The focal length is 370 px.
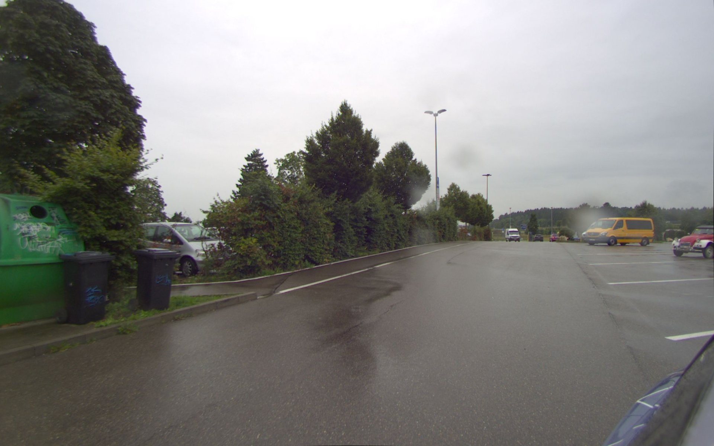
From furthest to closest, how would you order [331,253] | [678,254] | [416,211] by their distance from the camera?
1. [416,211]
2. [678,254]
3. [331,253]

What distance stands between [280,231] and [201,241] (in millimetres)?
2432

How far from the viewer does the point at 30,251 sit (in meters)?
4.74

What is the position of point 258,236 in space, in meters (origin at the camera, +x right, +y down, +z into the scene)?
(-2.59, 0.48, 10.22)

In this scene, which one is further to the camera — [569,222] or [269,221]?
[569,222]

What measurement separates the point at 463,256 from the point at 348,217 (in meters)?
5.02

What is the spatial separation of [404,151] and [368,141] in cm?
819

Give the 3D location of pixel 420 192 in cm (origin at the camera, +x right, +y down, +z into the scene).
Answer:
(402, -148, 2182)

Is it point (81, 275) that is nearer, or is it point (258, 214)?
point (81, 275)

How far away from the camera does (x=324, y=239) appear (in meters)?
13.2

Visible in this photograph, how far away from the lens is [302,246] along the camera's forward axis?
11.9 m

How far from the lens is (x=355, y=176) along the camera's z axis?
49.5 ft

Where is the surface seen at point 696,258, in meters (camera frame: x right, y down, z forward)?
(14.85, 1.64, 15.91)

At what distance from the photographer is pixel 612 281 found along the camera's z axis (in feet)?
30.7

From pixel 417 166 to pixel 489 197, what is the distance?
39.3 metres

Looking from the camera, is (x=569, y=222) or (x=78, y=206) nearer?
(x=78, y=206)

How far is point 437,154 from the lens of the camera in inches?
1208

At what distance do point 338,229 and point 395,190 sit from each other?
7525mm

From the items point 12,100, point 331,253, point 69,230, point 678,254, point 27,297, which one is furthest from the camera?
point 678,254

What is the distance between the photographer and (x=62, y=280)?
511cm

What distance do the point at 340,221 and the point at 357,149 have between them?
3003mm

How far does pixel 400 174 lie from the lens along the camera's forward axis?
21600mm

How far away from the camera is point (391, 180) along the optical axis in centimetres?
2170
